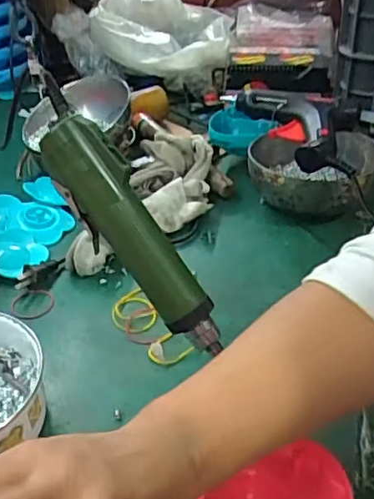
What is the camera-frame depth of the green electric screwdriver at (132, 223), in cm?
46.0
